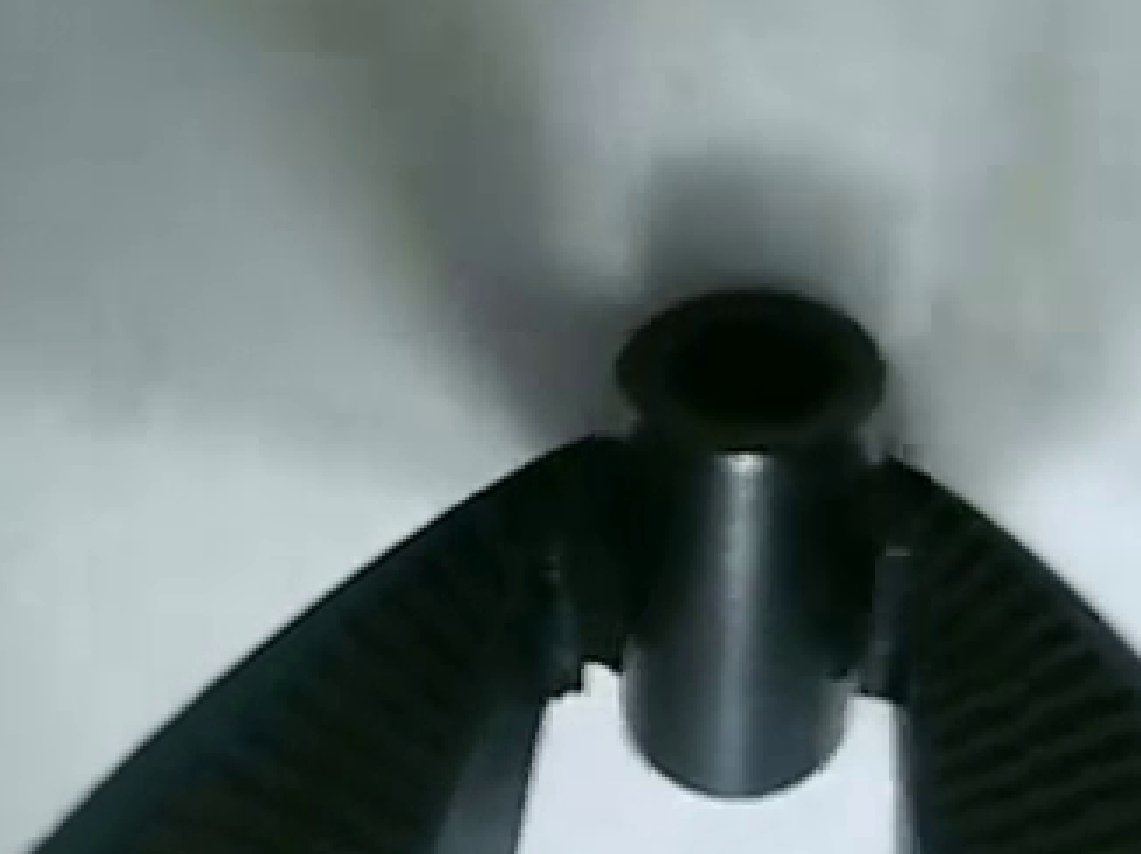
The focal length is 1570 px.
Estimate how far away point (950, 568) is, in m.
0.113
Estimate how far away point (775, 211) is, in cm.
12.3
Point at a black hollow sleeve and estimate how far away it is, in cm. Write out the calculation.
Position in the image: (736, 645)
Edges: (750, 292), (761, 796)
Span in the image = √((761 − 750)² + (796 − 292)²) = 504 px
Physical span ≈ 4.1 cm
Distance from the camera = focal length × physical span ÷ span in the image = 1570 × 4.1 ÷ 504 = 12.8 cm
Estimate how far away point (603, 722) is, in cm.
15.4
